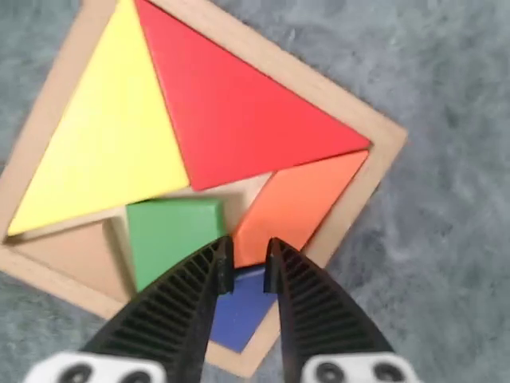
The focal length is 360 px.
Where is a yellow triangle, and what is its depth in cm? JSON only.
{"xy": [112, 152], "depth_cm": 13.1}
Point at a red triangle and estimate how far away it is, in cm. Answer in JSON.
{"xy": [240, 112], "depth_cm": 12.9}
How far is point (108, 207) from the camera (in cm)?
13.5
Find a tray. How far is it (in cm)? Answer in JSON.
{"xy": [374, 171], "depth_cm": 14.0}
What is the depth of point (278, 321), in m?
0.150
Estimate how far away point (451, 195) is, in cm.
15.4
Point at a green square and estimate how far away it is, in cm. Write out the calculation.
Position in the image: (168, 234)
Endpoints: (130, 248), (226, 232)
Apparent size = √((226 − 130)² + (248 − 232)²) = 97 px
Actual size ≈ 3.6 cm
Distance from the camera = focal length × actual size / apparent size = 360 × 3.6 / 97 = 13.4 cm
